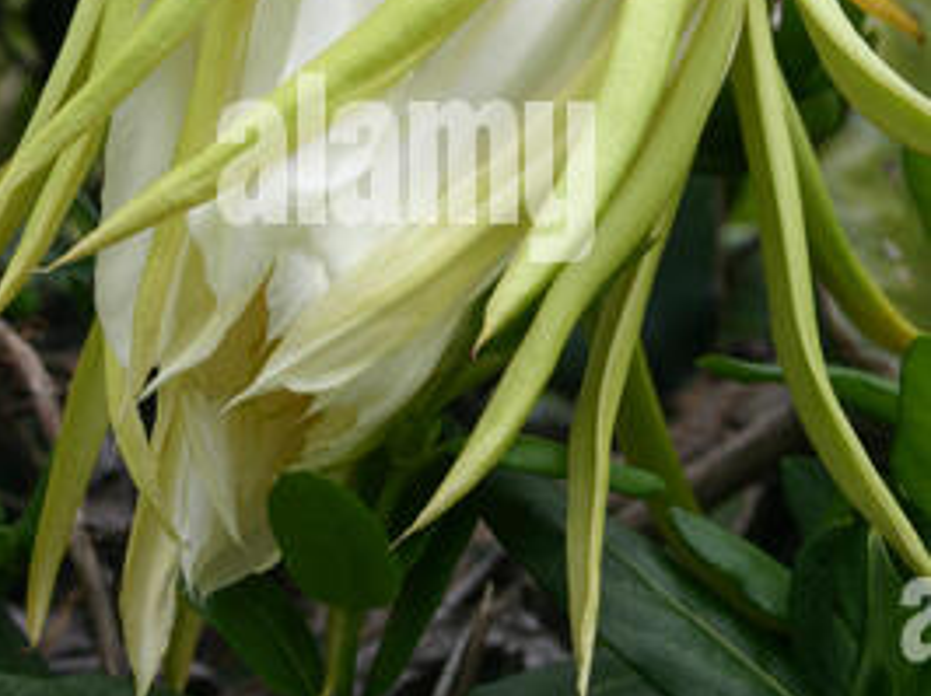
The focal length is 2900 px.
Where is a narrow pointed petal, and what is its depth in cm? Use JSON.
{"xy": [614, 222], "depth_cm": 35.9}
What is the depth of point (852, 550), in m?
0.418
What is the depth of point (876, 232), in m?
0.552
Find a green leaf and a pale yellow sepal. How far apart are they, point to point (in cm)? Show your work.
Green leaf: at (666, 627), depth ≈ 41.8 cm
Pale yellow sepal: at (68, 477), depth ≈ 38.8 cm
Difference in the image plane ≈ 8.6 cm
Depth difference = 41.8 - 38.8 = 3.0 cm
Total distance = sqrt(difference in the image plane^2 + depth difference^2) = sqrt(8.6^2 + 3.0^2) = 9.1 cm
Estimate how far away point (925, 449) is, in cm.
40.8
